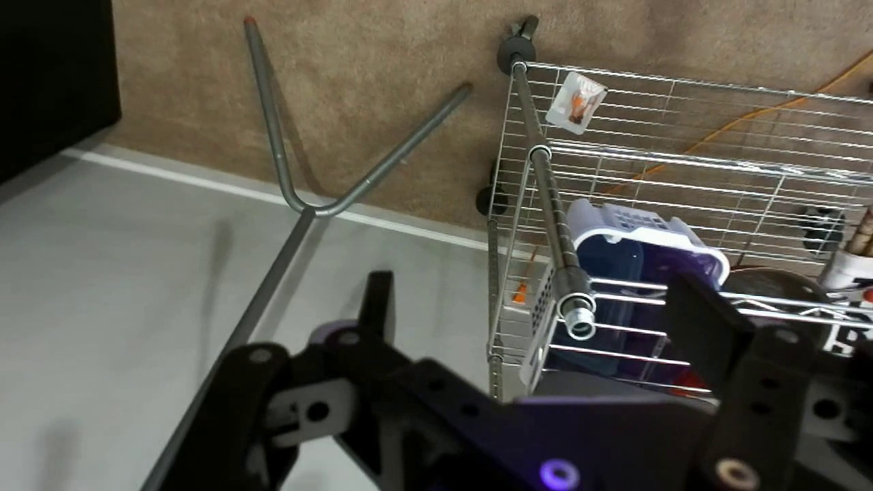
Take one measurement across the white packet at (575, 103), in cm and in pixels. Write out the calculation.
Real size: about 8.9 cm
Edges: (557, 93), (593, 113)
Size in the image = sqrt((593 - 557)^2 + (113 - 93)^2) = 41 px
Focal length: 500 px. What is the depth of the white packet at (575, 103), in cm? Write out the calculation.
Depth = focal length * real size / size in the image = 500 * 8.9 / 41 = 108.5 cm
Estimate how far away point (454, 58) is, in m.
1.268
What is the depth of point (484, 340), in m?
1.147
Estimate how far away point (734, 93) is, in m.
1.274
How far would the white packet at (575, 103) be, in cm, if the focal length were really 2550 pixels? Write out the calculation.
Depth = focal length * real size / size in the image = 2550 * 8.9 / 41 = 553.5 cm
